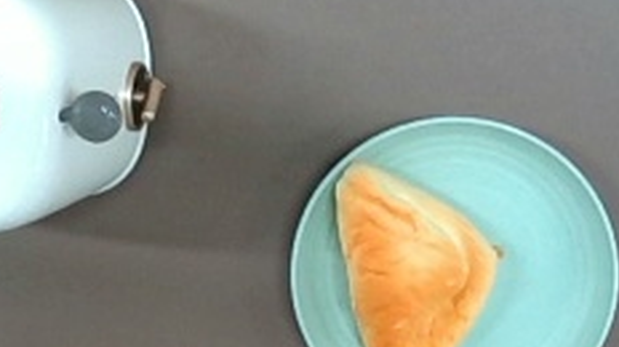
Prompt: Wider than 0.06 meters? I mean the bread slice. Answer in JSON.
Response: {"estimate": true}

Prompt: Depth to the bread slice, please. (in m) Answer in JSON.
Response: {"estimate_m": 0.598}

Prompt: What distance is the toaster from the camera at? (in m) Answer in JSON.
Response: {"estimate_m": 0.471}

